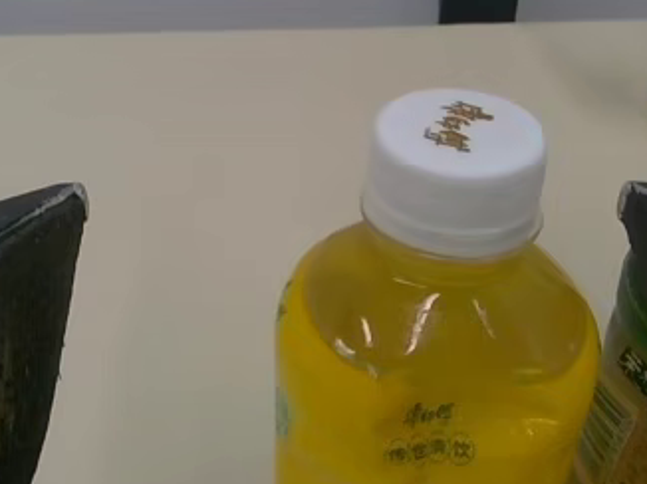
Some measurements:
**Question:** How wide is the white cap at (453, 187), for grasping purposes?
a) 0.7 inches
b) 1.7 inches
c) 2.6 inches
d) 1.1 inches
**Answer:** d

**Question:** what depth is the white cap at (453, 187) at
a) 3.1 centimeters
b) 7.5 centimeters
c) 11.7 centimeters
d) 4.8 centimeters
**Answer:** c

